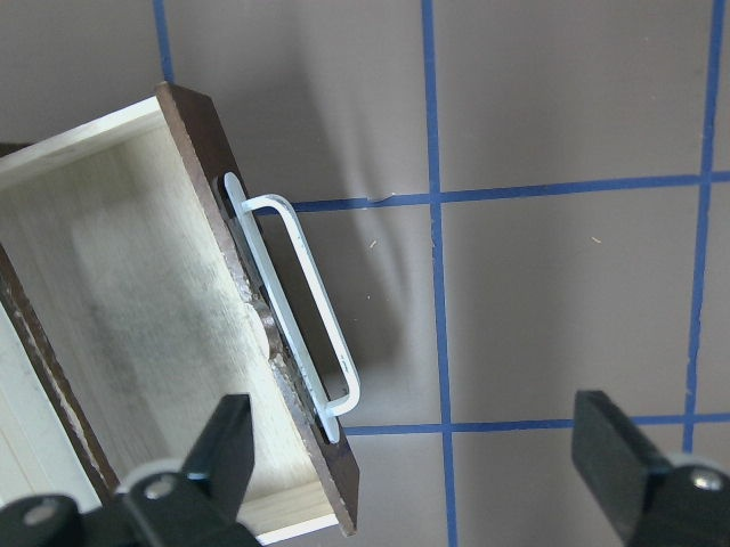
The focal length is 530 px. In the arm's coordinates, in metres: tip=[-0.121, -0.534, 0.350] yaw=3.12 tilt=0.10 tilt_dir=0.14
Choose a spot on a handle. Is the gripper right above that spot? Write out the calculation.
Handle: at (327, 409)
Going straight down, the gripper lands at: (430, 230)
Error right in the image ≈ -0.069 m
Error up in the image ≈ -0.107 m
Image right, in the arm's axes = (cos(yaw), sin(yaw)) = (cos(3.12), sin(3.12)) = (-1.000, 0.022)
Image up, in the arm's axes = (-sin(yaw), cos(yaw)) = (-0.022, -1.000)
Move = error right × image right + error up × image up = -0.069 × (-1.000, 0.022) + (-0.107) × (-0.022, -1.000) = (0.071, 0.105) m
Goal = tip + move = (-0.121, -0.534) + (0.071, 0.105) = (-0.050, -0.429) m
Distance to move = √(0.071² + 0.105²) = 0.127 m
Lined up (within 0.02 m)? 0.127 ≥ 0.02, so no
